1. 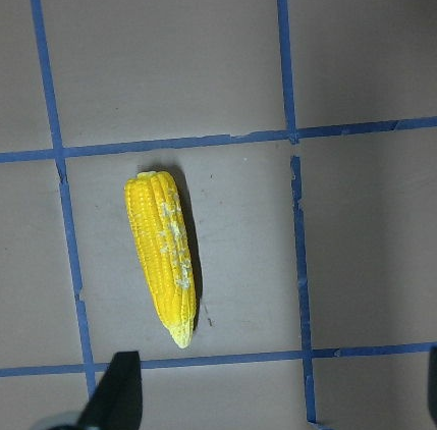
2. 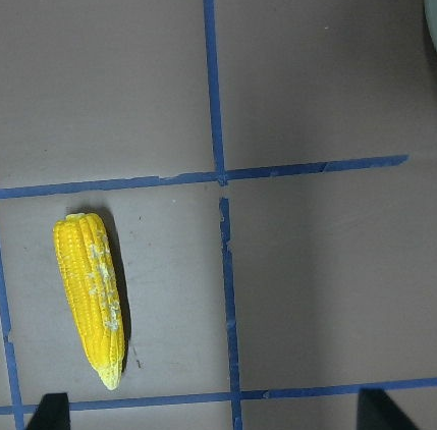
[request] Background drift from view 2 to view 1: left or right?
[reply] Right
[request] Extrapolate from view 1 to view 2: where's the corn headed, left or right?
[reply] Left
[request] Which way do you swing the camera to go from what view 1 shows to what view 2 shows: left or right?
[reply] Right
